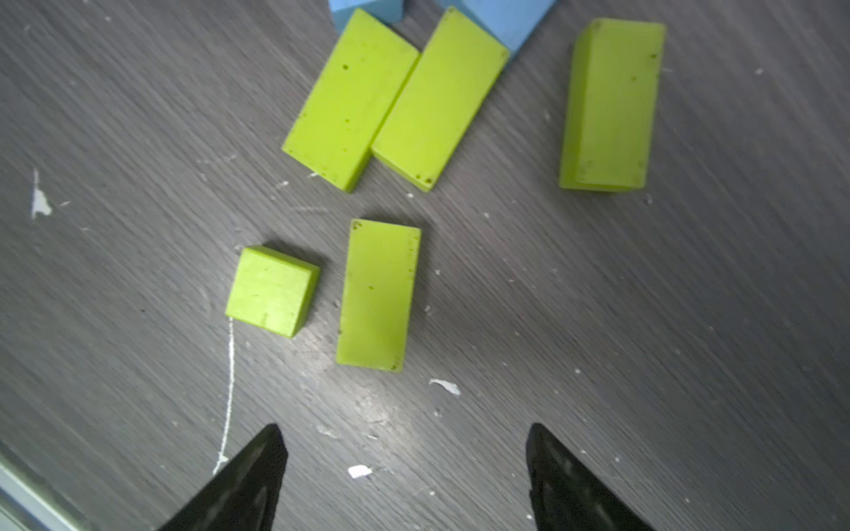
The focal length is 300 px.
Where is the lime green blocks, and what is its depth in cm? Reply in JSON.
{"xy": [377, 295], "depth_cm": 12.7}
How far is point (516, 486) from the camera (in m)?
0.15
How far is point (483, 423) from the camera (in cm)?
14.7
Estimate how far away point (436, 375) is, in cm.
14.5
